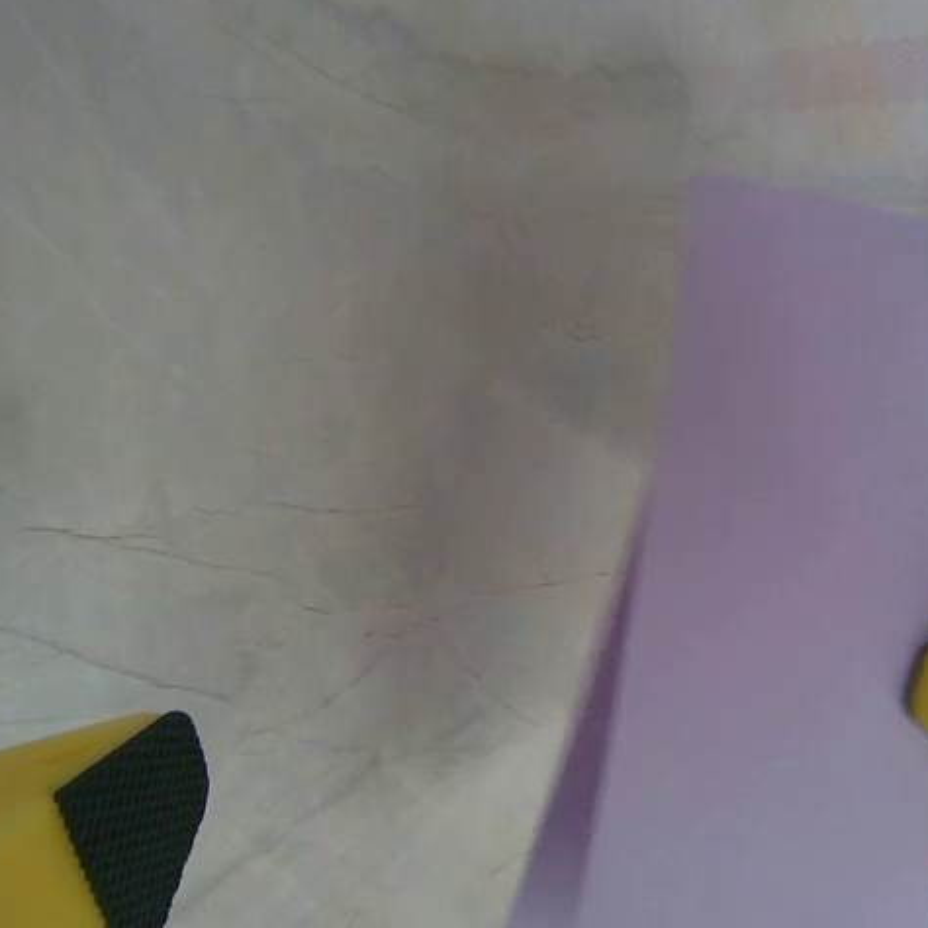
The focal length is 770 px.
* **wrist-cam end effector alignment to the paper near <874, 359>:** 54 mm right and 29 mm up
